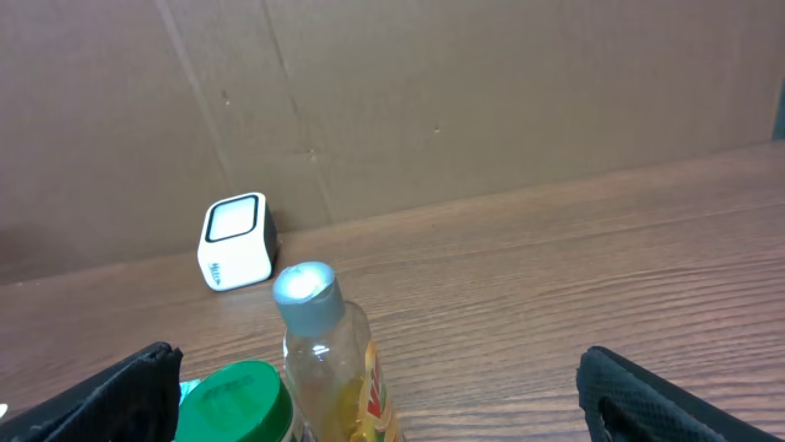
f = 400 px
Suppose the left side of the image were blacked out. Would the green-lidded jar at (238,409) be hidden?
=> Yes.
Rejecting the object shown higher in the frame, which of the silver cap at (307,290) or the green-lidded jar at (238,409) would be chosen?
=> The green-lidded jar.
